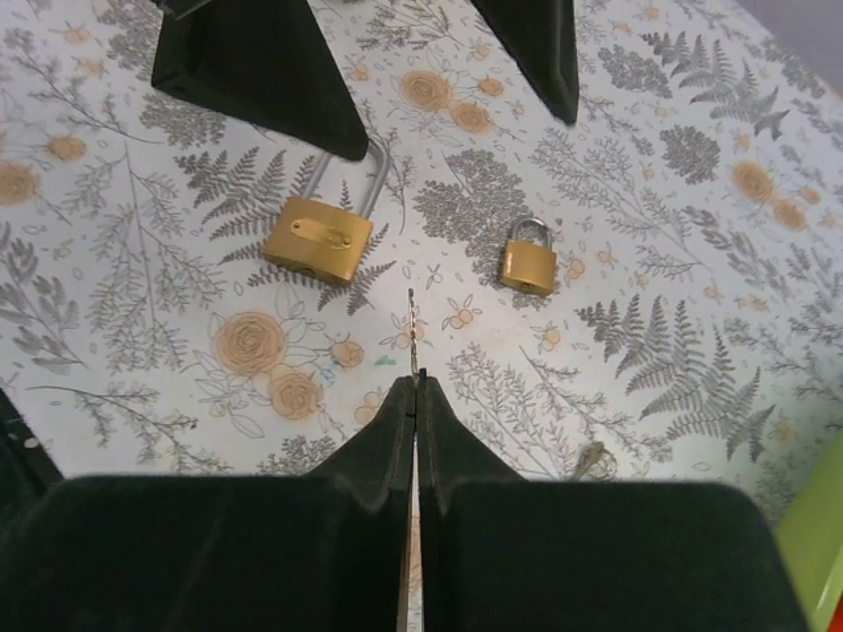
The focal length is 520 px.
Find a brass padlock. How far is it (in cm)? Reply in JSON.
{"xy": [528, 270], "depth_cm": 34.5}
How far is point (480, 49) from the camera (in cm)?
42.6
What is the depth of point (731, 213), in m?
0.419
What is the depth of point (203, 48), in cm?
16.5
